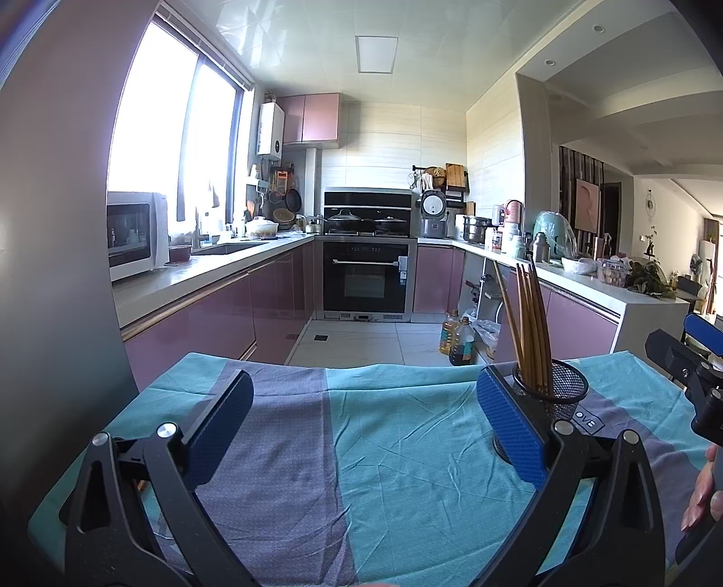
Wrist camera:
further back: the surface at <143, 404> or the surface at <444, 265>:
surface at <444, 265>
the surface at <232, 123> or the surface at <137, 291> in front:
surface at <137, 291>
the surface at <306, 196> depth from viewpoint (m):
2.64
